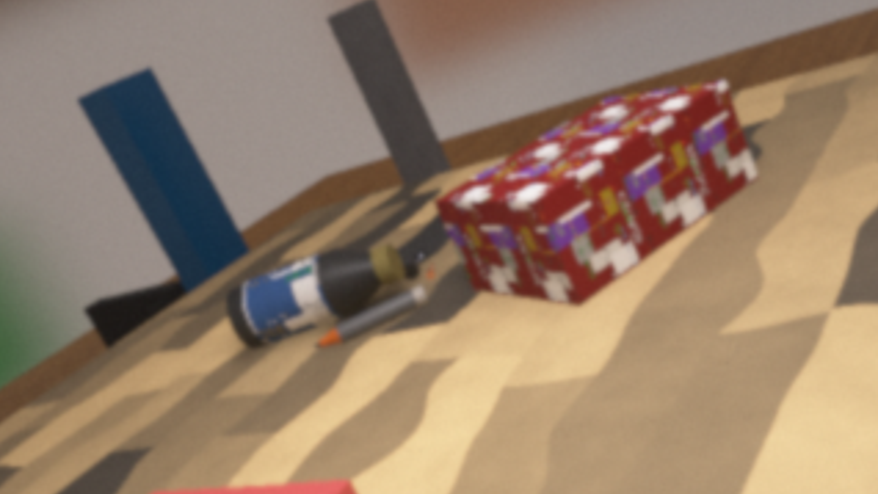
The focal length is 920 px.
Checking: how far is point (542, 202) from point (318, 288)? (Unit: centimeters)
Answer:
Approximately 24 cm
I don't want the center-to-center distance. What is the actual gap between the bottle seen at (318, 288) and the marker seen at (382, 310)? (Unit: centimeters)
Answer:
Approximately 3 cm
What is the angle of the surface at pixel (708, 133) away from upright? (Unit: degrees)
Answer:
Approximately 0°
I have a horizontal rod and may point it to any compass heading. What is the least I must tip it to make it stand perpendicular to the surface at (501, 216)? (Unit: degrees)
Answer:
Approximately 0°
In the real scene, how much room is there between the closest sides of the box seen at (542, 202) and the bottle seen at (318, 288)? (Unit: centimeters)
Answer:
Approximately 7 cm
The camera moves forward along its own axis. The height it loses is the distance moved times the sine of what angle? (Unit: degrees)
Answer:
Approximately 15°
